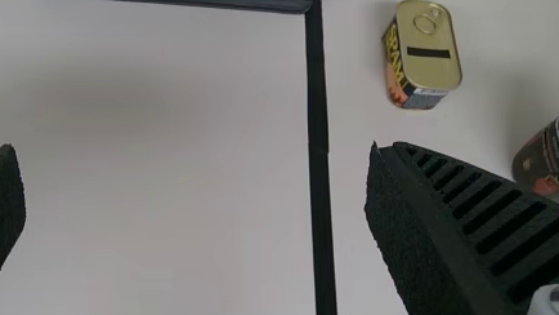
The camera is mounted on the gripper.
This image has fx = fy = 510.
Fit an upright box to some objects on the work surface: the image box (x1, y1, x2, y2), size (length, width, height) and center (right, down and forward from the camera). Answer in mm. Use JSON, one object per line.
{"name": "yellow tin can", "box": [383, 0, 462, 110], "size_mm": [106, 61, 46], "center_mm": [134, -95, 508]}

